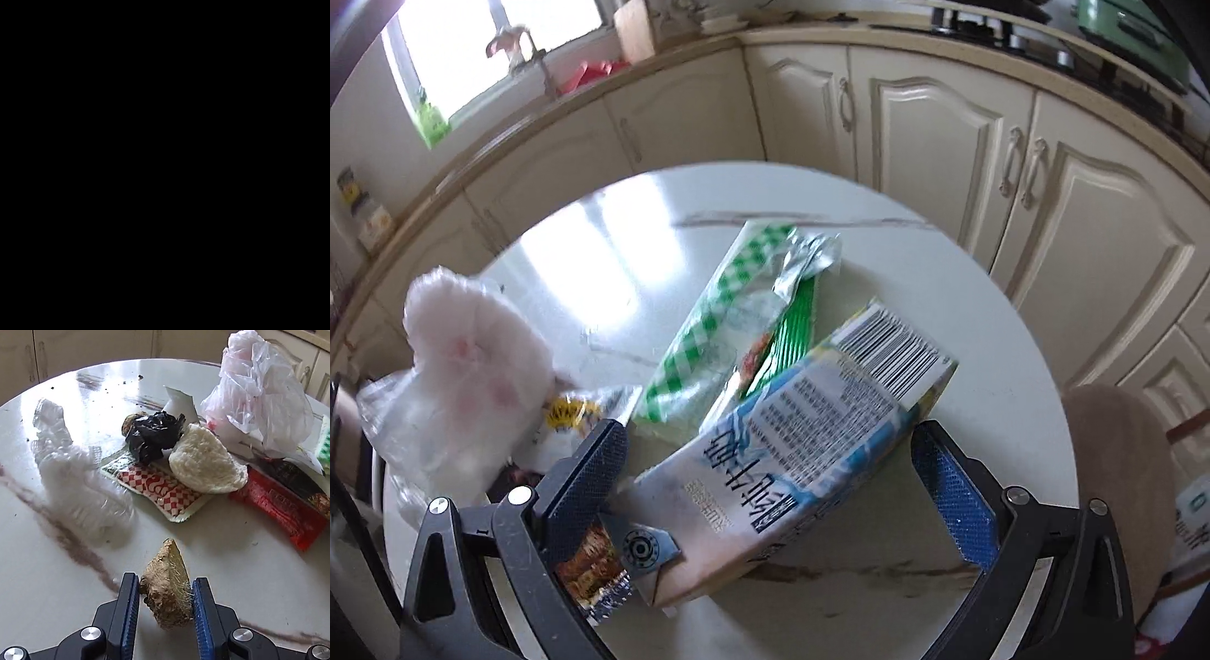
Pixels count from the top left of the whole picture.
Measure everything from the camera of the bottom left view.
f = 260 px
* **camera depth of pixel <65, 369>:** 777 millimeters
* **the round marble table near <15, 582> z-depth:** 132 millimeters
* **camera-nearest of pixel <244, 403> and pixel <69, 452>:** pixel <69, 452>
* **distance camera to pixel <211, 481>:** 177 millimeters
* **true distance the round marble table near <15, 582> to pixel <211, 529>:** 127 millimeters
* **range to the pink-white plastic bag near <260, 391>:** 182 millimeters
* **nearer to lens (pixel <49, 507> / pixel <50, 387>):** pixel <49, 507>
